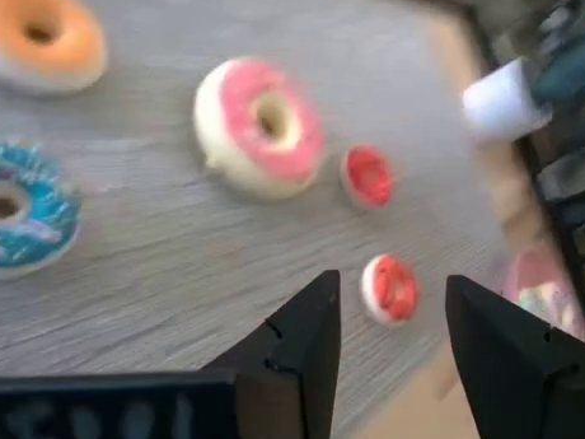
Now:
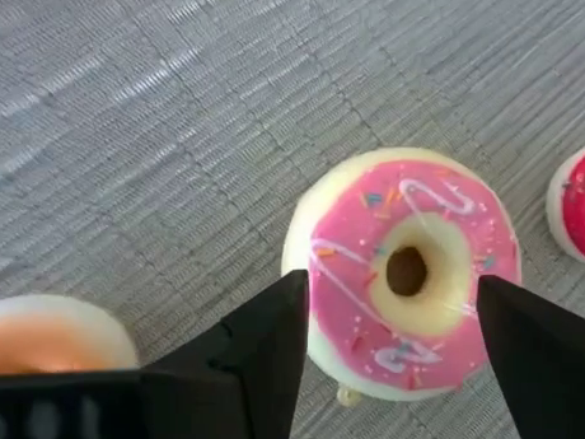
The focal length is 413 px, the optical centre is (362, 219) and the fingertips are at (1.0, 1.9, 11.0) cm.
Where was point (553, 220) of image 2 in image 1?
[342, 167]
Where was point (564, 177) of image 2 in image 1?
[350, 148]
